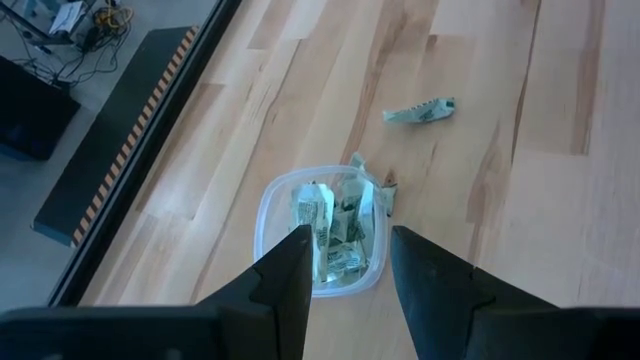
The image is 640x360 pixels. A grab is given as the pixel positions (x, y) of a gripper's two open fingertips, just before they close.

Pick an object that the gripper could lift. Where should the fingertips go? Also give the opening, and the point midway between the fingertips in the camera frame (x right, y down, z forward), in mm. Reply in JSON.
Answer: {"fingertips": [[416, 100], [423, 133]], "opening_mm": 34, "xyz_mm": [81, -55, 269]}

